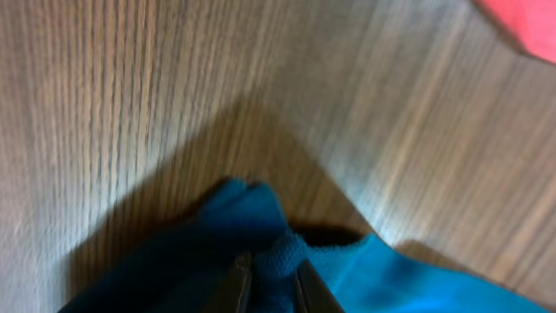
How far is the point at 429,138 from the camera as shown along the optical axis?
16.3 cm

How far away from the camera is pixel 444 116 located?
6.24 inches

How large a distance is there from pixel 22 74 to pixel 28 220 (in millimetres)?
71

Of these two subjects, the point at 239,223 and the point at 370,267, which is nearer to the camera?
the point at 239,223

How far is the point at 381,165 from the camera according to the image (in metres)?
0.165

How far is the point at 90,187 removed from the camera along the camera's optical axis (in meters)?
0.145

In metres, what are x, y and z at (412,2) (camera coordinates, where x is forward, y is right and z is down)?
(0.132, 0.058, -0.066)

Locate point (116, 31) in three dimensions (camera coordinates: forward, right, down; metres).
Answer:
(0.119, -0.063, -0.049)

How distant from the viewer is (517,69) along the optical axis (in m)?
0.154

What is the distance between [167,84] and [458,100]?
0.459ft

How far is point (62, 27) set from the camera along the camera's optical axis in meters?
0.116

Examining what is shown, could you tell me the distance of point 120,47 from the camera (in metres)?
0.121

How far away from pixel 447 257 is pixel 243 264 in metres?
0.177

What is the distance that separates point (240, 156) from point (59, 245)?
10.2 cm

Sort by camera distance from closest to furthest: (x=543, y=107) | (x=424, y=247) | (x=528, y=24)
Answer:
(x=528, y=24), (x=543, y=107), (x=424, y=247)

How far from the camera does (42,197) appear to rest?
0.470ft

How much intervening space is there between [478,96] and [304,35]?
96mm

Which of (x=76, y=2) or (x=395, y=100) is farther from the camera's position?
(x=395, y=100)

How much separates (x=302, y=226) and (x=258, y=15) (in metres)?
0.110

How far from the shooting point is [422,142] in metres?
0.163

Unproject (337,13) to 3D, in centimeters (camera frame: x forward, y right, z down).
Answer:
(12.9, 2.5, -6.0)

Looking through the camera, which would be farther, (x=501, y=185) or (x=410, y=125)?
(x=501, y=185)

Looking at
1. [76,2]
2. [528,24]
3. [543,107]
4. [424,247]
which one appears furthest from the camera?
[424,247]
